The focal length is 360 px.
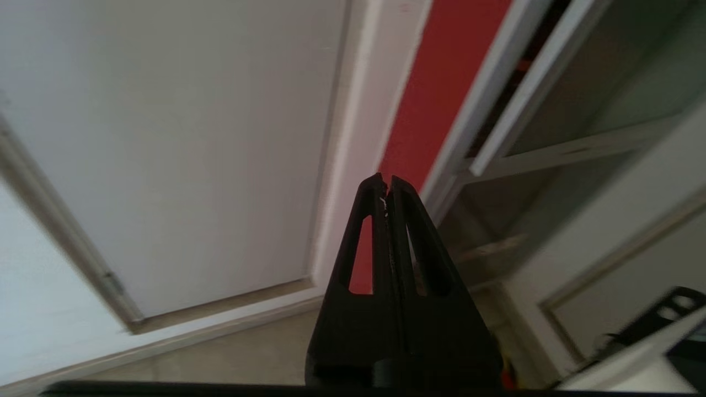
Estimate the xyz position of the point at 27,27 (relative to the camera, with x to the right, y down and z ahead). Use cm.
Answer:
(-40.5, -21.6, 43.9)

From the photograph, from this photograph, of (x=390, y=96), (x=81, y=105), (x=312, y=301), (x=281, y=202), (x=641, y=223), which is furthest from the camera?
(x=312, y=301)

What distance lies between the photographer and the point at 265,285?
1.152 m

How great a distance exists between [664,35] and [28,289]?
49.77 inches

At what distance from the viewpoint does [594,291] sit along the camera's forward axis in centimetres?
125.3

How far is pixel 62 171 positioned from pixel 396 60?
60.6 cm

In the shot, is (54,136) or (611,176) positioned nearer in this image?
(54,136)

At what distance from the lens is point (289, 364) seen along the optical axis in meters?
1.206

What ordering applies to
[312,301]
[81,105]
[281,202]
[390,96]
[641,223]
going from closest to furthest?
1. [81,105]
2. [390,96]
3. [281,202]
4. [641,223]
5. [312,301]

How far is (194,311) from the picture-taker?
3.562ft

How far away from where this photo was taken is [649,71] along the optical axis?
66.1cm

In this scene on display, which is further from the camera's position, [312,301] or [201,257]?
[312,301]

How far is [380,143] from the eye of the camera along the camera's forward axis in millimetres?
801

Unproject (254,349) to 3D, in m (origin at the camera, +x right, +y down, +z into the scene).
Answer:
(-0.343, 0.490, 1.203)

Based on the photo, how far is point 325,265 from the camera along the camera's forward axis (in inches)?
44.53

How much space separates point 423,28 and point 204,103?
0.390 meters

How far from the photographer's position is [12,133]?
0.526m

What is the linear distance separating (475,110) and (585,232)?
901mm

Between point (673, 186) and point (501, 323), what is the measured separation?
2.795 feet

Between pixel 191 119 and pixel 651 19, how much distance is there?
2.468 feet

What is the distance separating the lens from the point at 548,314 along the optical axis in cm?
145.2

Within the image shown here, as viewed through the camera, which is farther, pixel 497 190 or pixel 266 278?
pixel 266 278

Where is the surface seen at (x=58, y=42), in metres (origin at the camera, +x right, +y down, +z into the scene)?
(-0.388, -0.208, 0.463)
